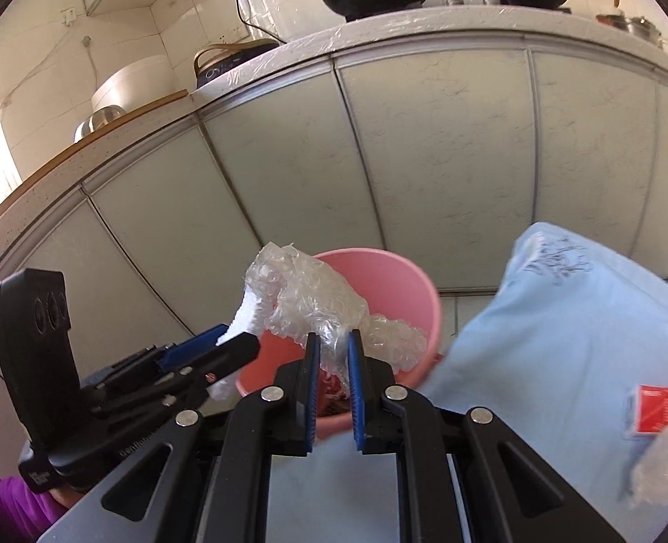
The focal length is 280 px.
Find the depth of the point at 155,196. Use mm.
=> It's about 498 mm away.
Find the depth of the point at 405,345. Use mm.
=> It's about 150 mm away.
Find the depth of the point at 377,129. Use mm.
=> It's about 520 mm away.
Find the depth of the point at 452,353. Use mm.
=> It's about 208 mm away.
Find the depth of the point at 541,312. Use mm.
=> It's about 202 mm away.
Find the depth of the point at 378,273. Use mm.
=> It's about 338 mm away.
